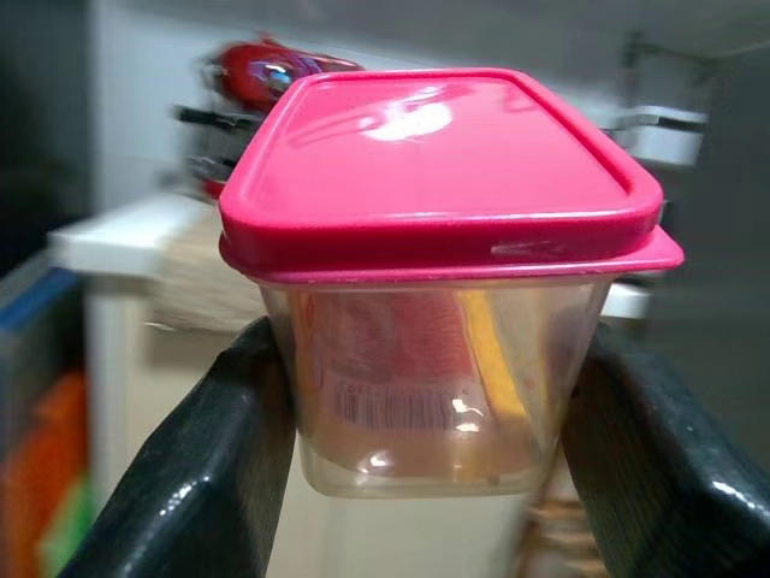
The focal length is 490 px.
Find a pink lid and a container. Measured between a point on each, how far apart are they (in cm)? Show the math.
Pink lid: at (415, 175), depth ~ 7.4 cm
Container: at (434, 228), depth ~ 6.0 cm
Offset in the image plane ~ 1.0 cm
Depth offset = 7.4 - 6.0 = 1.4 cm
Straight-line distance = sqrt(offset in the image plane**2 + depth offset**2) = sqrt(1.0**2 + 1.4**2) = 1.7 cm
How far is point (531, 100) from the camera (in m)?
0.107
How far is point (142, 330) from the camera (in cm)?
54.7
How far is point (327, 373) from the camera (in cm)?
8.1
